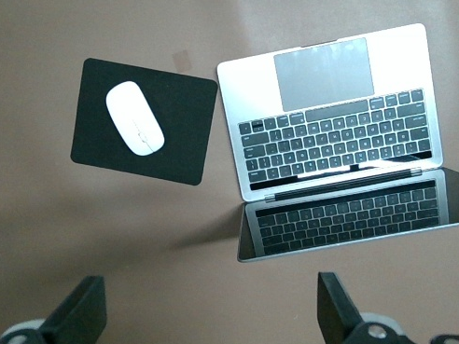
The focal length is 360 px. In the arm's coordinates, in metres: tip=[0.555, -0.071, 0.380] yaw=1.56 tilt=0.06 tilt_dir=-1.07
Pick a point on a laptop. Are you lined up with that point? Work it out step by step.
Laptop: at (329, 117)
Going straight down, the gripper lands at: (243, 157)
Error right in the image ≈ 0.126 m
Error up in the image ≈ 0.057 m
Image right, in the arm's axes = (cos(yaw), sin(yaw)) = (cos(1.56), sin(1.56)) = (0.011, 1.000)
Image up, in the arm's axes = (-sin(yaw), cos(yaw)) = (-1.000, 0.011)
Move = error right × image right + error up × image up = 0.126 × (0.011, 1.000) + 0.057 × (-1.000, 0.011) = (-0.056, 0.127) m
New position = tip + move = (0.555, -0.071) + (-0.056, 0.127) = (0.499, 0.056) m
Length of the move = √((-0.056)² + 0.127²) = 0.139 m
Lined up (within 0.02 m)? 0.139 ≥ 0.02, so no
